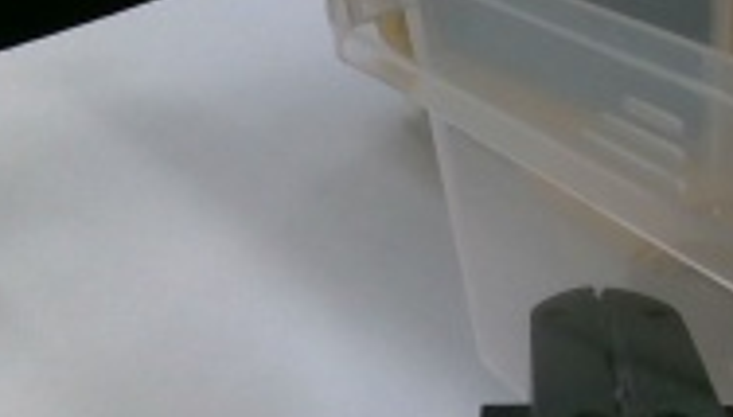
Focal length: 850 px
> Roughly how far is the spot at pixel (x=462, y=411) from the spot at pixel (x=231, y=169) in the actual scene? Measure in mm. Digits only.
140
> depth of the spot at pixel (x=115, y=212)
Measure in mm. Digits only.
285
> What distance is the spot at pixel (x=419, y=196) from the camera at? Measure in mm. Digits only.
257
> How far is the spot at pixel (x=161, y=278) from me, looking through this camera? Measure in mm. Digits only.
250
